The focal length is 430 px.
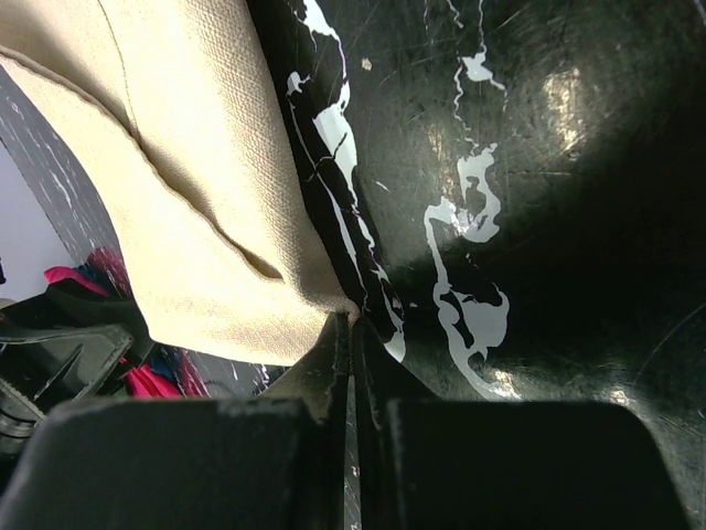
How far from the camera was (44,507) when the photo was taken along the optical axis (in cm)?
2.9

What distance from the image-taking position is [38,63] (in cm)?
22.8

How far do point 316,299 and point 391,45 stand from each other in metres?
0.081

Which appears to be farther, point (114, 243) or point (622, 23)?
point (114, 243)

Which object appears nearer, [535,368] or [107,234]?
[535,368]

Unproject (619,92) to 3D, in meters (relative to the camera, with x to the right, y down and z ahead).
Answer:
(0.041, -0.028, 0.067)

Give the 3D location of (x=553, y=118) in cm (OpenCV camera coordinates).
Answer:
(3.5, -2.7, 7.6)

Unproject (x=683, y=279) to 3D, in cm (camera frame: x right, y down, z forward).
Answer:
(5.6, 0.2, 7.3)

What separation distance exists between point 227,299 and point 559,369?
15.3 centimetres

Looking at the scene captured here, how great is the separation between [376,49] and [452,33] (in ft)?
0.065

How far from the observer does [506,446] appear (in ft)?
0.103

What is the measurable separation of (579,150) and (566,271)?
2.5cm

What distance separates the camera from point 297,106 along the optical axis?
12.3 cm

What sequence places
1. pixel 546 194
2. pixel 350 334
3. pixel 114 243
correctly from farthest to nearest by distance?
1. pixel 114 243
2. pixel 350 334
3. pixel 546 194

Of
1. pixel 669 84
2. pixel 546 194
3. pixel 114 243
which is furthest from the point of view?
pixel 114 243

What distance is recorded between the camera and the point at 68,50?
21.3 cm

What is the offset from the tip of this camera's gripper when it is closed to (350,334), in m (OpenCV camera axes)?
(0.000, 0.000, -0.022)

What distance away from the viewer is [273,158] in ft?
0.425

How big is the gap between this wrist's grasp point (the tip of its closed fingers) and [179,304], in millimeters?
146

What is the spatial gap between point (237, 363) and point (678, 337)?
0.253m

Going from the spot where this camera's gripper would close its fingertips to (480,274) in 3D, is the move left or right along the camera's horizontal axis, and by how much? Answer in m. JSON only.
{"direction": "right", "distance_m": 0.031}

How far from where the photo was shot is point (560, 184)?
80 mm

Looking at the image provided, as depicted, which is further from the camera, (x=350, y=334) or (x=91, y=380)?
(x=91, y=380)

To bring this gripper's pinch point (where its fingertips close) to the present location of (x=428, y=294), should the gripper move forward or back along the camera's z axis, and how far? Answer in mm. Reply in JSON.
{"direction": "back", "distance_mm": 28}

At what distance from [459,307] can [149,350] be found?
300 millimetres

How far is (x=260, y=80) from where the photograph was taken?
121mm

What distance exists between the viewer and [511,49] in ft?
0.247
